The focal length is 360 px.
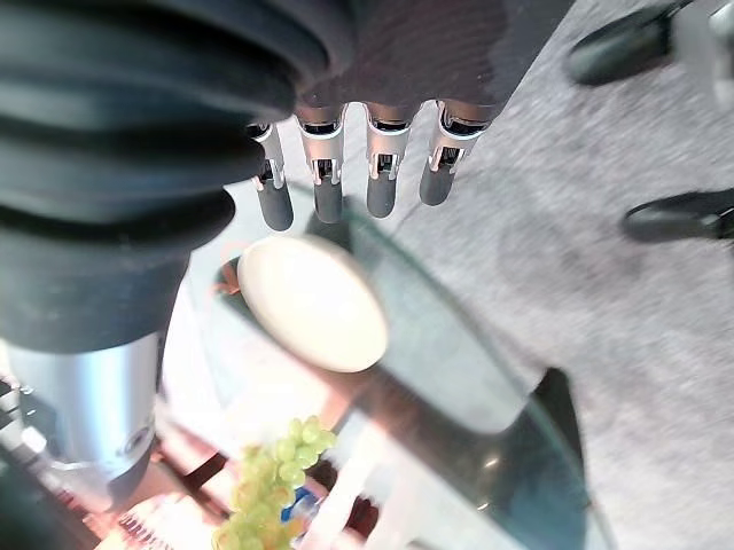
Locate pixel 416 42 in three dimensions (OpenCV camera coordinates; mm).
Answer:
(12, -46, 67)

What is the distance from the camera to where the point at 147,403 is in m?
0.09

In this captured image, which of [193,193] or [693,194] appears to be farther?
[693,194]

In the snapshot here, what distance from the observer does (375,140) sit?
140 millimetres

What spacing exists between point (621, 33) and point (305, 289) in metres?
0.51

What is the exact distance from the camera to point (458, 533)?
62.6 centimetres

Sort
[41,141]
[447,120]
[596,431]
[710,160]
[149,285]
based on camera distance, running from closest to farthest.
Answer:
1. [41,141]
2. [149,285]
3. [447,120]
4. [710,160]
5. [596,431]

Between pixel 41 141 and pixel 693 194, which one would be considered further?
pixel 693 194

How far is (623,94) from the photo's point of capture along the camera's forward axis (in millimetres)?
510

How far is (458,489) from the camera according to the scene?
1.812 ft

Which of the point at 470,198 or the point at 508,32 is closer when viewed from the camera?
the point at 508,32

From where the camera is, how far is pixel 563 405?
2.371ft

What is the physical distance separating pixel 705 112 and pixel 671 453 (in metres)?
0.67

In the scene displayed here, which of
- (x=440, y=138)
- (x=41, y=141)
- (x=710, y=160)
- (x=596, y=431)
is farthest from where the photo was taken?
(x=596, y=431)

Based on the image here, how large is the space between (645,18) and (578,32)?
0.08 metres

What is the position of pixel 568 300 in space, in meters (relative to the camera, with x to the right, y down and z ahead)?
(0.418, 0.012, 0.703)

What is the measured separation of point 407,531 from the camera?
2.346ft

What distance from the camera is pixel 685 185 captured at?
52.9 centimetres

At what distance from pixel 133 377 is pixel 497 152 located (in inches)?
26.50

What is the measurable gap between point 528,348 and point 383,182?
771 mm

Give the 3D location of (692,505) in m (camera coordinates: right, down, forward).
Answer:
(0.762, 0.472, 0.805)

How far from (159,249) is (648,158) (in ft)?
2.27

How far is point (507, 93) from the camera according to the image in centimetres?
8.9
